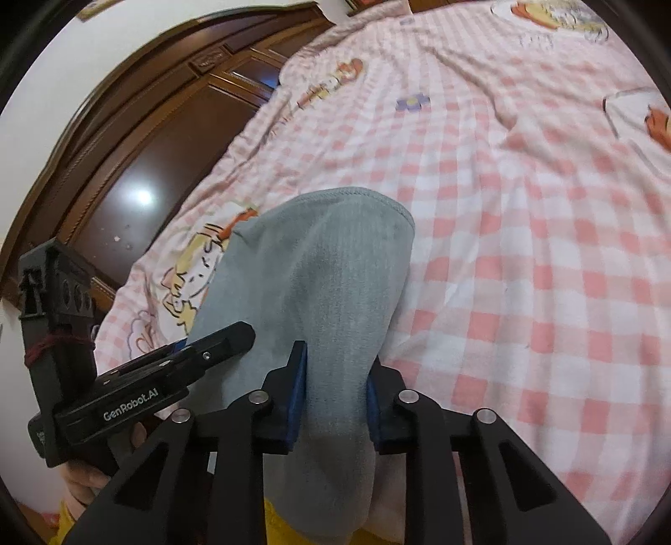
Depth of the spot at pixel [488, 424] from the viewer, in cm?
It's roughly 6 cm from the lens.
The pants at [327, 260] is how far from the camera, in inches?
Roughly 5 in.
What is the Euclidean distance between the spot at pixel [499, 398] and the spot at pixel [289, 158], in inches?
I'd say 16 in.
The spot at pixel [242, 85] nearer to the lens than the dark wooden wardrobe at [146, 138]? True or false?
False.
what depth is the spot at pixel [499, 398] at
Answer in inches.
4 in or so.
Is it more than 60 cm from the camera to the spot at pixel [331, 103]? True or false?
False.
